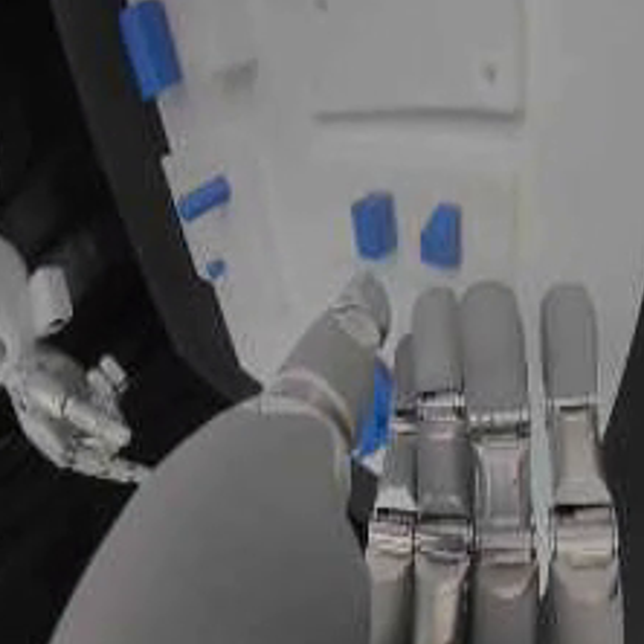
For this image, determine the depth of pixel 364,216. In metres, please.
Estimated at 0.181 m.
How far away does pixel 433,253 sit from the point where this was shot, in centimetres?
Maybe 16.6 cm.
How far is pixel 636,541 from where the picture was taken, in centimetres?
15.8 cm from the camera.
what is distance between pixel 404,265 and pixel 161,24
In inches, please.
My estimate is 8.9 in.
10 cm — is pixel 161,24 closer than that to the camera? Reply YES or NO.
NO.
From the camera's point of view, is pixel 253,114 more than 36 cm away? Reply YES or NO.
NO.
